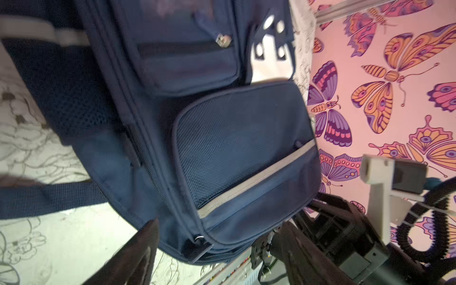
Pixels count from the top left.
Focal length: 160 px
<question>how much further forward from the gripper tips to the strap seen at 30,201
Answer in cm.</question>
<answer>About 3.9 centimetres</answer>
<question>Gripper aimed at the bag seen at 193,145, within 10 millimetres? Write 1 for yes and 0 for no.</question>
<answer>0</answer>
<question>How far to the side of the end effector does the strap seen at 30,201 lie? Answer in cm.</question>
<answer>Left by 15.9 centimetres</answer>
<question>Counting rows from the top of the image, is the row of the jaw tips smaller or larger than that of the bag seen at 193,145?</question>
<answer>Larger</answer>
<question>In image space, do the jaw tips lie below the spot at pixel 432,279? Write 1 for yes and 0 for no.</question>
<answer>0</answer>
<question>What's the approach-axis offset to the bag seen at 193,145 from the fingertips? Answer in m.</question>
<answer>About 0.070 metres</answer>
